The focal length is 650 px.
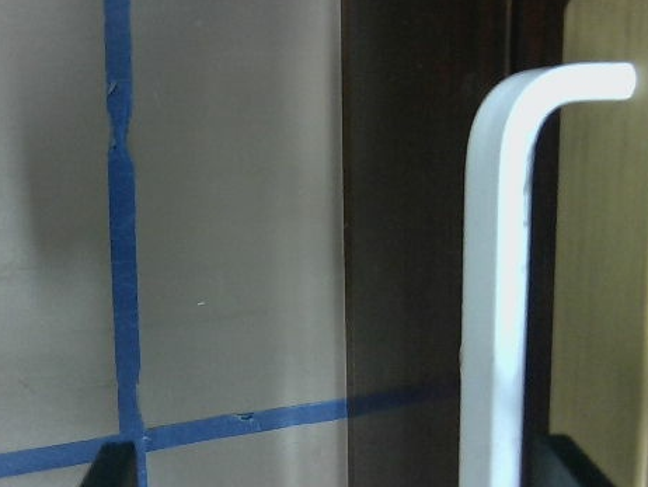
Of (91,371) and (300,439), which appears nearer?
(91,371)

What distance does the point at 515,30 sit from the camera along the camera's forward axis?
0.560ft

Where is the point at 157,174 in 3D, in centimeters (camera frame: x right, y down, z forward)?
(-6.7, -2.8, 25.9)

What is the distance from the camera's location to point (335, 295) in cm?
29.9

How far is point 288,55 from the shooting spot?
272 mm

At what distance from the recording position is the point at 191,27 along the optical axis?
0.26 metres

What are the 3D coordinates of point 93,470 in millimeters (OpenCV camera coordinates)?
(-47, 46, 130)

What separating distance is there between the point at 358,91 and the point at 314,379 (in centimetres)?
13.1

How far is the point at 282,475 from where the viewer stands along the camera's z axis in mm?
302

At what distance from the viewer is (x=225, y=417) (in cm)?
28.7

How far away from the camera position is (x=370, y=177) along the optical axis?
0.26 m

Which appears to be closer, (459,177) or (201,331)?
(459,177)

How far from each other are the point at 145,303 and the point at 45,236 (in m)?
0.05

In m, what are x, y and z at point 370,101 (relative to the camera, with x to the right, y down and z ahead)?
(0.018, -0.056, 0.256)

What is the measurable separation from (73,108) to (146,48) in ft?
0.12

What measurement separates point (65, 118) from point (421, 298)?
14.9 cm

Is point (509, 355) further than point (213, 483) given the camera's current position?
No

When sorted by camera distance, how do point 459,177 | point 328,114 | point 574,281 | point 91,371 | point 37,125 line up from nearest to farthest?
point 574,281 < point 459,177 < point 37,125 < point 91,371 < point 328,114

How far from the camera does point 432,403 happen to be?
233 millimetres

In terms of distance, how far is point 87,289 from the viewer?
0.26 meters

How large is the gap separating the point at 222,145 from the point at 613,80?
167 millimetres

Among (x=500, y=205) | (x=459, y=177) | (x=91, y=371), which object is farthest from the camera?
(x=91, y=371)

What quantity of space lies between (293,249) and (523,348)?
0.495 feet
